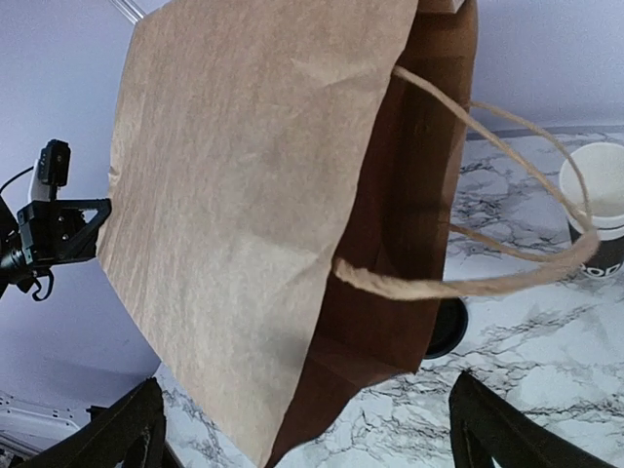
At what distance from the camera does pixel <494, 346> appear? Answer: 308 millimeters
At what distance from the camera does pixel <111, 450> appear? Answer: 60 millimeters
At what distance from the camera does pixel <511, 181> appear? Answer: 412 millimeters
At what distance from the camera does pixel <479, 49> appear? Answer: 392 millimeters
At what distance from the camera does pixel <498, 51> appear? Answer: 378 millimeters
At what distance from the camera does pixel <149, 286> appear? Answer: 194 millimeters
